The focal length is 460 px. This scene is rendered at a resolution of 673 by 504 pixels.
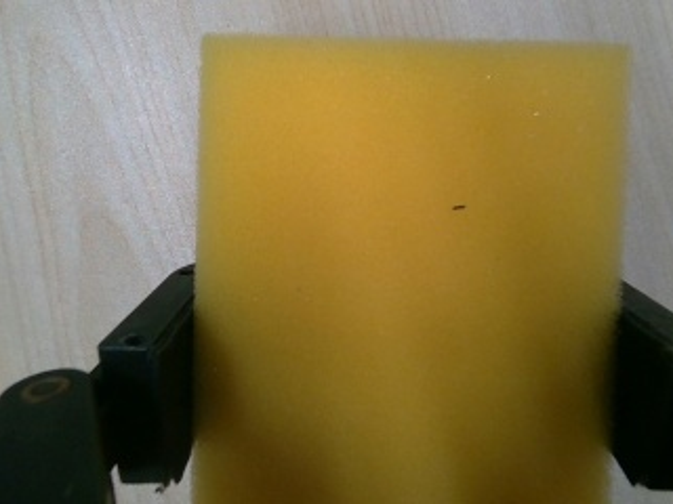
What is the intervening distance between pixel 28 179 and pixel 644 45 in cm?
15.0

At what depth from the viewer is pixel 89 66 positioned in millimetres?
110

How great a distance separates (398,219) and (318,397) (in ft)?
0.10

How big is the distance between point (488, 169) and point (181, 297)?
0.05 metres

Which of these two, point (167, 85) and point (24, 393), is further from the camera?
point (167, 85)

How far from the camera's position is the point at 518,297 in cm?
6.8

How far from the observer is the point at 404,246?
0.219 ft

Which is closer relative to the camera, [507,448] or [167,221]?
[507,448]

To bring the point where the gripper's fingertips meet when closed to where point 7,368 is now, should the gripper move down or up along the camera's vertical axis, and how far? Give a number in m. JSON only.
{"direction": "down", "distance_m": 0.022}

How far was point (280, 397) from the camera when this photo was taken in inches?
2.77

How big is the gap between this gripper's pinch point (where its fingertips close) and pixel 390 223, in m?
0.05

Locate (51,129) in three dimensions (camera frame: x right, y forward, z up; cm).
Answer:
(-6.9, 11.1, 3.0)

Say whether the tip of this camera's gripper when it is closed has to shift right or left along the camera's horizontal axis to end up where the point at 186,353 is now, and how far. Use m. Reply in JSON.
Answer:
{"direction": "left", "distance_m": 0.033}

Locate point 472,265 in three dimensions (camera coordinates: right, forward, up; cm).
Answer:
(2.0, 6.7, -0.2)

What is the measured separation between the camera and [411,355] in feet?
0.23

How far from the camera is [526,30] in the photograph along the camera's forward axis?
0.347ft

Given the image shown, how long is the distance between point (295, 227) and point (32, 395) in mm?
42

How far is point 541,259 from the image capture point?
0.07m

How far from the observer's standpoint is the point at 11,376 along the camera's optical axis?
11.3 cm

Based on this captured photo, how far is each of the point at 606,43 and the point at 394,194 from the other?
0.258 feet

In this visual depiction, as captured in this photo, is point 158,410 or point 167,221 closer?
point 158,410

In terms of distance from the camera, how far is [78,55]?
11.0 centimetres

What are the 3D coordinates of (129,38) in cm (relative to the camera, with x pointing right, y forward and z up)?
(-4.9, 10.9, 5.1)

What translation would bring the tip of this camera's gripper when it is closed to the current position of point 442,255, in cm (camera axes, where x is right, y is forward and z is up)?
(0.5, -4.6, 0.6)
